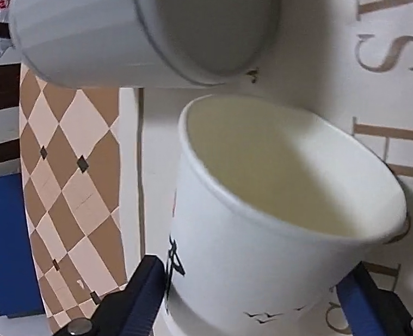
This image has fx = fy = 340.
<question>Report the depth value at the spot at (366, 47). I need it in cm. Round it.</question>
<answer>12 centimetres.</answer>
<question>Report the depth value at the spot at (2, 47). I need it in cm. Round it.</question>
<answer>150 centimetres.</answer>
<question>Report the depth value at the spot at (360, 110). I need it in cm. Round it.</question>
<answer>13 centimetres.</answer>
<question>Report the depth value at the spot at (360, 73). I need it in cm. Round it.</question>
<answer>13 centimetres.</answer>
